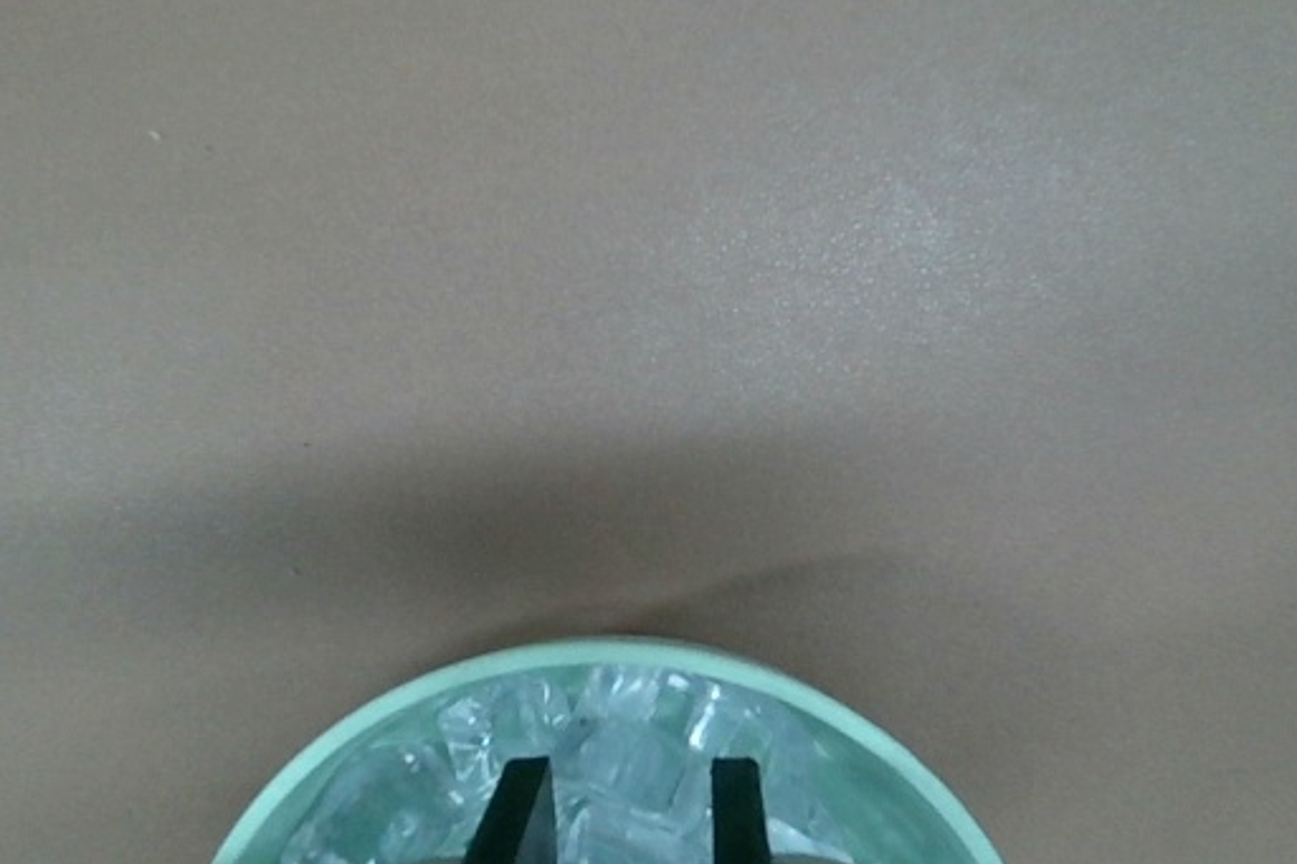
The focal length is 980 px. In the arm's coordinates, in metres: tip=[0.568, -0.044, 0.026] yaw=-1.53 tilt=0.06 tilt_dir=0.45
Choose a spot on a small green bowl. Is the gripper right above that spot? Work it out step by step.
Small green bowl: at (895, 809)
Where the gripper would land: (637, 780)
Error right in the image ~ 0.046 m
Error up in the image ~ -0.003 m
Image right, in the arm's axes = (cos(yaw), sin(yaw)) = (cos(-1.53), sin(-1.53)) = (0.041, -0.999)
Image up, in the arm's axes = (-sin(yaw), cos(yaw)) = (0.999, 0.041)
Move = error right * image right + error up * image up = 0.046 * (0.041, -0.999) + (-0.003) * (0.999, 0.041) = (-0.001, -0.046) m
Goal = tip + move = (0.568, -0.044) + (-0.001, -0.046) = (0.567, -0.090) m
Length of the move = sqrt((-0.001)**2 + (-0.046)**2) = 0.046 m
Lined up (within 0.02 m)? 0.046 >= 0.02, so no
